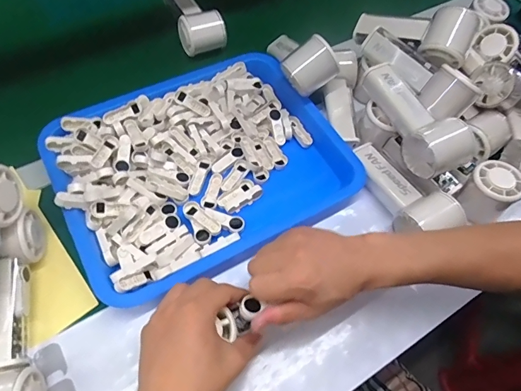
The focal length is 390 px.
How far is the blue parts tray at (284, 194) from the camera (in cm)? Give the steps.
Endpoints: (66, 225), (328, 121)
Real span ≈ 34.4 cm
Span in the image = √((328 − 66)² + (225 − 121)²) = 282 px
Distance from the camera = focal length × real span / span in the image = 390 × 34.4 / 282 = 47.6 cm
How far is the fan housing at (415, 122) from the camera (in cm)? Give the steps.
Endpoints: (383, 63), (442, 173)
Real span ≈ 14.8 cm
Span in the image = √((442 − 383)² + (173 − 63)²) = 125 px
Distance from the camera = focal length × real span / span in the image = 390 × 14.8 / 125 = 46.2 cm
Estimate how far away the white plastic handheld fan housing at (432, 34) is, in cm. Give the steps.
Endpoints: (360, 15), (467, 51)
Real span ≈ 14.6 cm
Span in the image = √((467 − 360)² + (51 − 15)²) = 113 px
Distance from the camera = focal length × real span / span in the image = 390 × 14.6 / 113 = 50.4 cm
